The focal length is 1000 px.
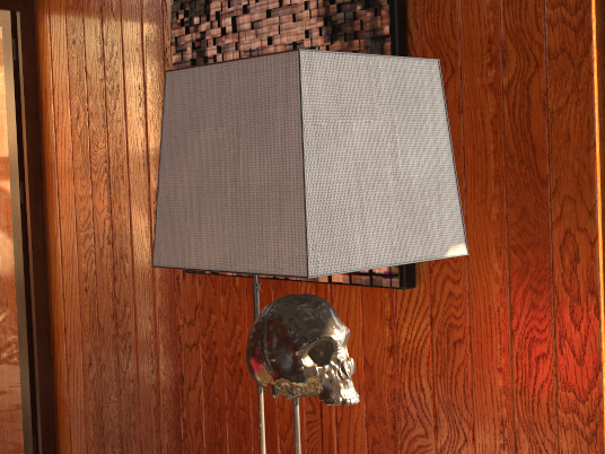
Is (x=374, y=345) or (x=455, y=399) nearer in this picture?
(x=455, y=399)

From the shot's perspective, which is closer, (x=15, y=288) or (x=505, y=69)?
(x=505, y=69)

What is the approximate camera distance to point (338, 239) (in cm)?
123

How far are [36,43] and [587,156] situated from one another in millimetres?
2392

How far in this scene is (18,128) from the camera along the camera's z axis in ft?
12.7

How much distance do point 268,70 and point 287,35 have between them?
5.04ft

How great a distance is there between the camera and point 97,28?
3525 mm

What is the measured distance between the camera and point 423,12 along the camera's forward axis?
97.6 inches

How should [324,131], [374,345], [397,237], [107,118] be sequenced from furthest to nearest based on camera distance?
[107,118], [374,345], [397,237], [324,131]

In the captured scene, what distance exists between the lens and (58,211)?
3802 mm

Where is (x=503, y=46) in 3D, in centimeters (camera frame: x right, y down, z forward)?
(47, -42, 232)

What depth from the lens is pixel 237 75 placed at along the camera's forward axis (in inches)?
50.7

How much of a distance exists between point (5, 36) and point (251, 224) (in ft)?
9.56

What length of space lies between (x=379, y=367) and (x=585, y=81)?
0.94 m

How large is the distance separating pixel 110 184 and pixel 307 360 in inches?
90.4

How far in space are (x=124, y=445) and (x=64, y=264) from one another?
0.72m

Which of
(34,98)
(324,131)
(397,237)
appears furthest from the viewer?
(34,98)

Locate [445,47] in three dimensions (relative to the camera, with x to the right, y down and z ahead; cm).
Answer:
(35, -44, 244)

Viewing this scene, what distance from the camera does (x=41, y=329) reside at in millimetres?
3872

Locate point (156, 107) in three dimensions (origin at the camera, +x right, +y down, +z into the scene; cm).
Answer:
(-48, -39, 331)

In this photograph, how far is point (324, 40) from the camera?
8.63 feet

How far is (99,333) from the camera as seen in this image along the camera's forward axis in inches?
144

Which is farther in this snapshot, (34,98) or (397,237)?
(34,98)
